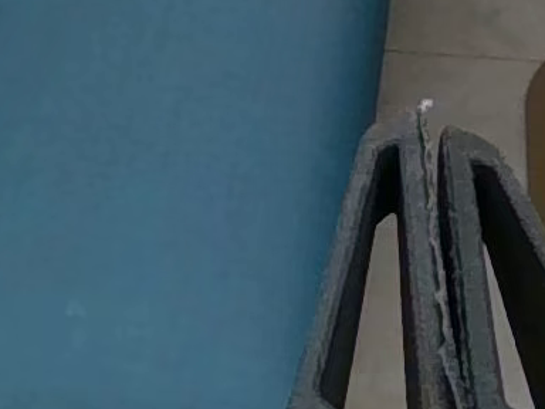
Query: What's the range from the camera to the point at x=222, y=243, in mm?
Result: 626 millimetres.
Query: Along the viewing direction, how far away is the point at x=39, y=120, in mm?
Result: 709 millimetres.
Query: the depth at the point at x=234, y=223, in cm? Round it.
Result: 64 centimetres.
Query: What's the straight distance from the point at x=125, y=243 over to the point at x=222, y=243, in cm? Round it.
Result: 7 centimetres.
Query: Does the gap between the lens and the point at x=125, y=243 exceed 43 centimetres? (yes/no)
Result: Yes.
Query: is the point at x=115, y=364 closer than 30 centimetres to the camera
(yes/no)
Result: No.
